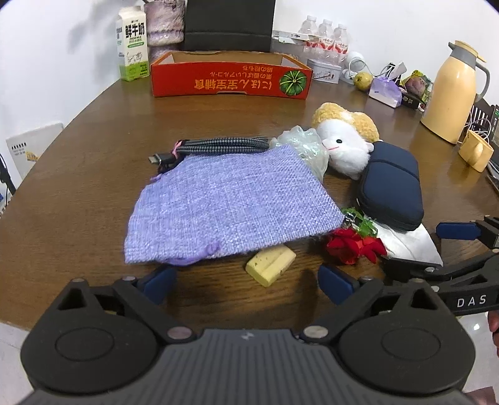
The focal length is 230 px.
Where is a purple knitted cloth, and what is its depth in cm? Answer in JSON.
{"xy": [226, 204], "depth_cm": 15.3}
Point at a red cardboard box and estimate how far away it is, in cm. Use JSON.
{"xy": [179, 73], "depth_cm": 38.1}
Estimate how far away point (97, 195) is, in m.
0.204
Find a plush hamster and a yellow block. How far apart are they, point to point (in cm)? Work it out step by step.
Plush hamster: pixel (349, 151), depth ≈ 23.1 cm
Yellow block: pixel (269, 263), depth ≈ 15.6 cm
Offset across the image ≈ 13.8 cm
Depth offset = 23.1 - 15.6 = 7.5 cm
Distance = √(offset across the image² + depth offset²) = √(13.8² + 7.5²) = 15.7 cm
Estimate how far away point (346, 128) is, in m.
0.250
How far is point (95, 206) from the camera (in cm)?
19.4
